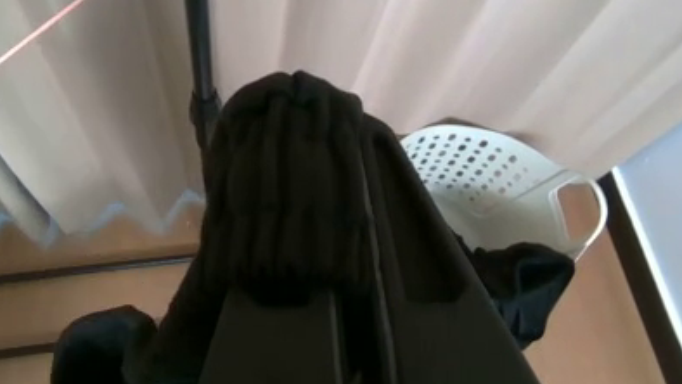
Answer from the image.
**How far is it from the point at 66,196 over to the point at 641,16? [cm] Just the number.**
110.4

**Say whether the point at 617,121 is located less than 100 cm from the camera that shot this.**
no

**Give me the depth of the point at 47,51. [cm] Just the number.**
73.2

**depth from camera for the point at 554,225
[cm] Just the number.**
122.4

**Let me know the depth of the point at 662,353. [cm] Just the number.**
144.4

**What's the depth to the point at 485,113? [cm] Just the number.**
119.2

